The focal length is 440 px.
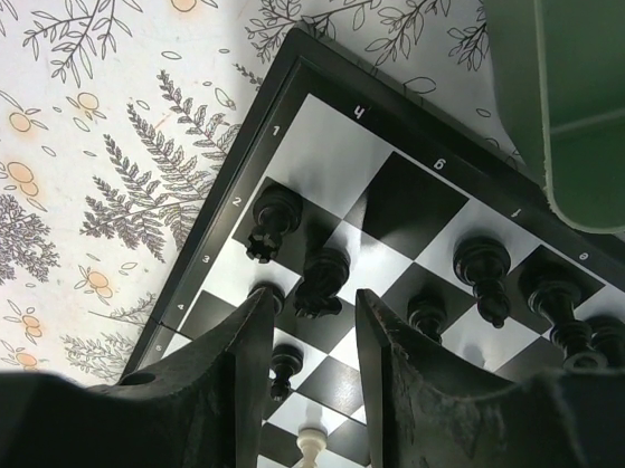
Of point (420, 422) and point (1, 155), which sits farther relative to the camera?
point (1, 155)

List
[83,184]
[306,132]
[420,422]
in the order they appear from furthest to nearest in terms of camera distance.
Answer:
[83,184] → [306,132] → [420,422]

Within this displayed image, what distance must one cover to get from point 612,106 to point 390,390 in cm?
12.2

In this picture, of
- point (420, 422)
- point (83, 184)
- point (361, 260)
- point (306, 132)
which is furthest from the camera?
point (83, 184)

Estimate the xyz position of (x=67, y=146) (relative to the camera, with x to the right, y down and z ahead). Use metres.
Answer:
(-0.100, -0.036, 0.180)

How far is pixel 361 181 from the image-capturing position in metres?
0.151

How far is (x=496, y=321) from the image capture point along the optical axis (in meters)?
0.130

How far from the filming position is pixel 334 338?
19.1 cm

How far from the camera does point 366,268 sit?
169mm

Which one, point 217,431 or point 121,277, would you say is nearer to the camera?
point 217,431

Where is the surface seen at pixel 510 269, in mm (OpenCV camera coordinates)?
(73, 13, 160)

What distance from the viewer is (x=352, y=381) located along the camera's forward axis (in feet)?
0.669

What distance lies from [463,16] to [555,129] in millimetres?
48

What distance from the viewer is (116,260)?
208 millimetres

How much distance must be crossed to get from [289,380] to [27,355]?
0.568 ft

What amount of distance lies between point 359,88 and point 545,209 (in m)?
0.074

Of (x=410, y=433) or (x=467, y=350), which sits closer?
(x=410, y=433)

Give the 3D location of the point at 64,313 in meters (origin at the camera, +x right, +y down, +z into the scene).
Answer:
(-0.133, 0.043, 0.233)

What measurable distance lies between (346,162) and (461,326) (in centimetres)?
8.5

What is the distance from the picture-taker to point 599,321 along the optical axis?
164 millimetres

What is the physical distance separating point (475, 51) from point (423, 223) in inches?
2.30

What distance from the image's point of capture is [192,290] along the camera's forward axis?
0.621 ft

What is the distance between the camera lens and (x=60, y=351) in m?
0.252
